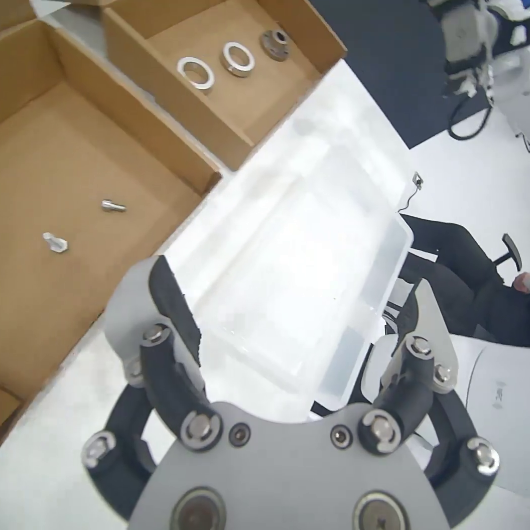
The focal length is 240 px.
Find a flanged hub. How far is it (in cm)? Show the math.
Pixel: (275, 38)
Endpoints: (261, 46), (289, 44)
Size in the image = √((289 - 261)² + (46 - 44)²) = 28 px
True size ≈ 4.8 cm
Depth = focal length · true size / size in the image = 240 · 4.8 / 28 = 41.1 cm
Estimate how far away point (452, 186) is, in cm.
231.3
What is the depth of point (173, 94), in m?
0.27
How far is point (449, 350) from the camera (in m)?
0.09
